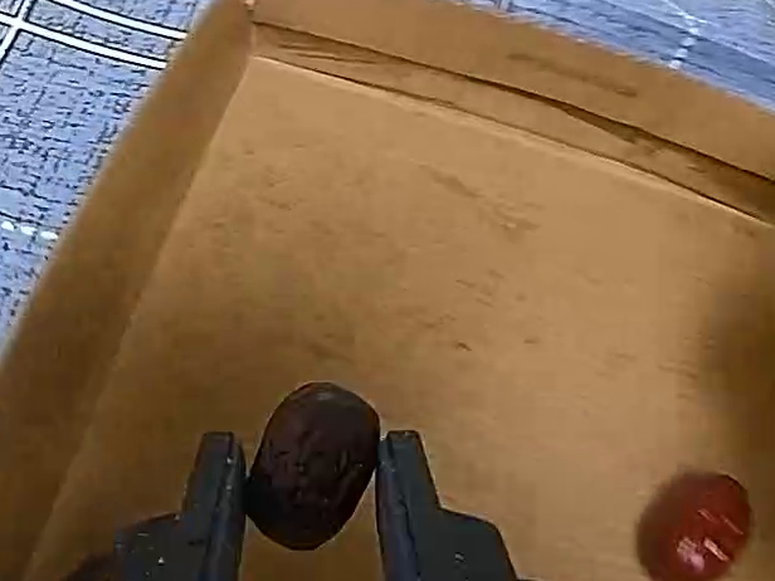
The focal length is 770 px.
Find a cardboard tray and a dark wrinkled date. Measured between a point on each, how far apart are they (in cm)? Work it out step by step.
Cardboard tray: at (517, 73), depth: about 22.3 cm
Dark wrinkled date: at (316, 465), depth: about 11.4 cm
Difference in the image plane: about 10.6 cm
Depth difference = 22.3 - 11.4 = 10.9 cm
Straight-line distance = sqrt(difference in the image plane^2 + depth difference^2) = sqrt(10.6^2 + 10.9^2) = 15.2 cm
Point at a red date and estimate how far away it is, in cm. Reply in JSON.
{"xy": [693, 528], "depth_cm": 15.1}
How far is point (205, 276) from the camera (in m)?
0.192
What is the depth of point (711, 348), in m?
0.202
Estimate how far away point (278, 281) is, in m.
0.195
